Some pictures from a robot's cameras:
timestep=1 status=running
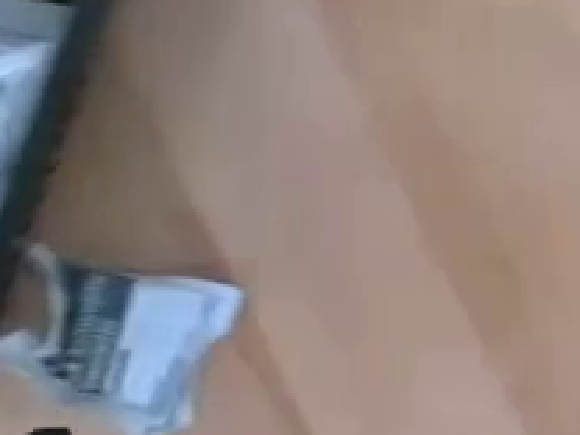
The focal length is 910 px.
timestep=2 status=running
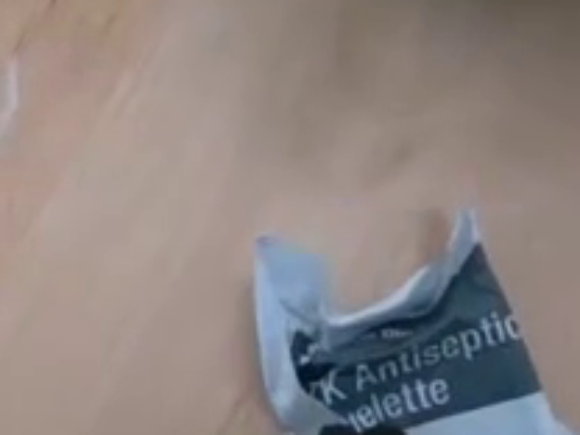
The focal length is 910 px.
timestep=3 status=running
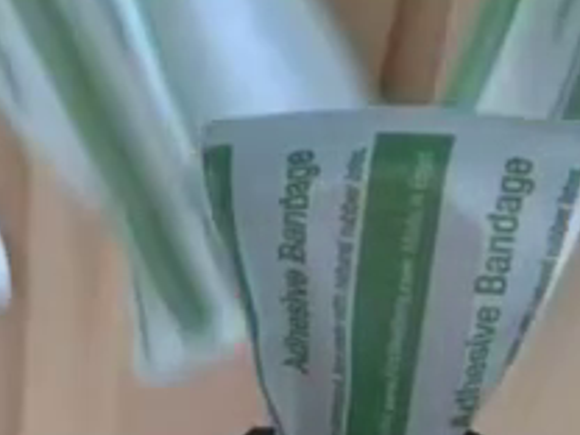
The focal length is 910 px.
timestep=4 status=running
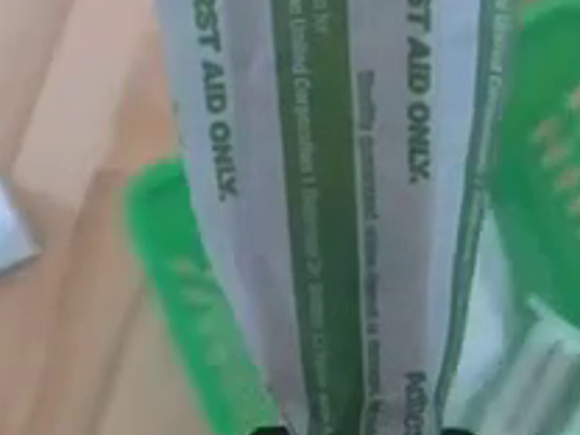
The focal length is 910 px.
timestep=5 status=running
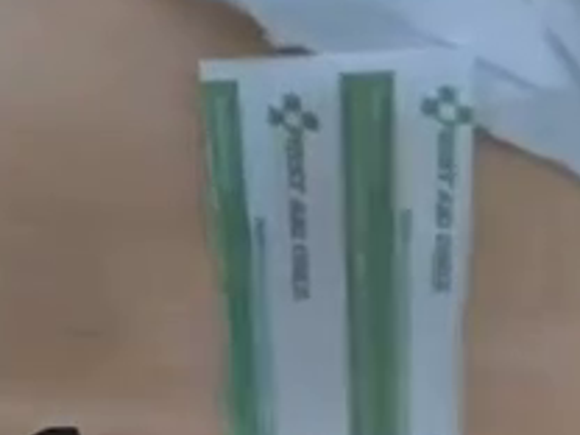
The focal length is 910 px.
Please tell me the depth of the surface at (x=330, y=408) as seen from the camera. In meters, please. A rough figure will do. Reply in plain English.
The range from the camera to the surface at (x=330, y=408) is 0.13 m.
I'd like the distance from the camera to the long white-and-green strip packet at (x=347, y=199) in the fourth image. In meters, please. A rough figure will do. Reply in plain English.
The z-distance from the camera to the long white-and-green strip packet at (x=347, y=199) in the fourth image is 0.09 m.
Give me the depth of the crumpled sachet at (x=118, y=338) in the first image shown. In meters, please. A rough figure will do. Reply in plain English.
The crumpled sachet at (x=118, y=338) in the first image shown appears at a camera distance of 0.21 m.
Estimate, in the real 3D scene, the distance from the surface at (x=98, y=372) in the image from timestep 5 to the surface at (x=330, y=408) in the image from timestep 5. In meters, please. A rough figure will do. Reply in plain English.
The Euclidean distance from the surface at (x=98, y=372) in the image from timestep 5 to the surface at (x=330, y=408) in the image from timestep 5 measures 0.03 m.
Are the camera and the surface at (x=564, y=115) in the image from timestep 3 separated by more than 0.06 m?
yes
